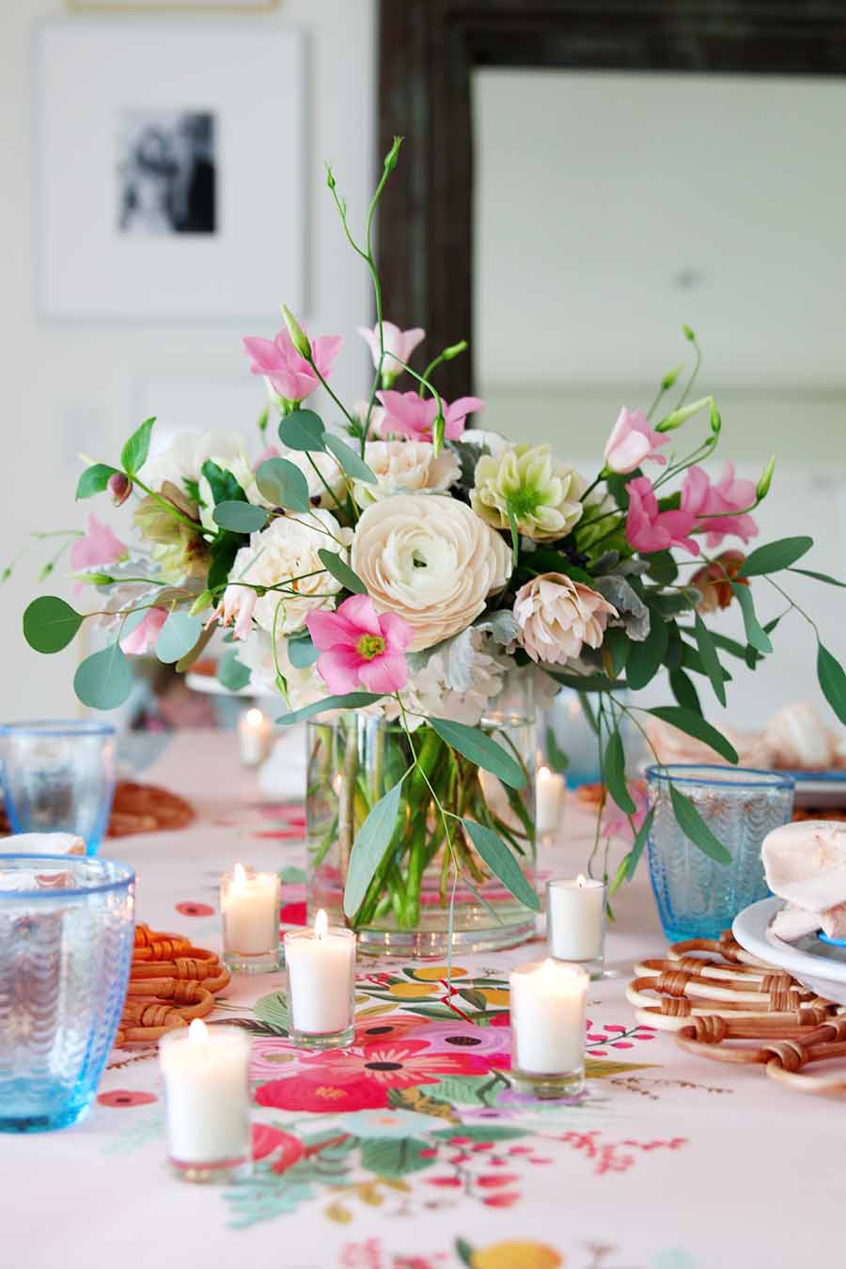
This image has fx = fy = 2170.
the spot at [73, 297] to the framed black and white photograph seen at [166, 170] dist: 0.24 meters
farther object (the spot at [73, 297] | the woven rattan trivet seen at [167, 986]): the spot at [73, 297]
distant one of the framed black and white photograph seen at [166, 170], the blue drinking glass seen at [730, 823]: the framed black and white photograph
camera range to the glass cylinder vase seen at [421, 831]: 1.32 meters
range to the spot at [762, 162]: 3.23 meters
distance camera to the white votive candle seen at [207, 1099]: 0.97 meters
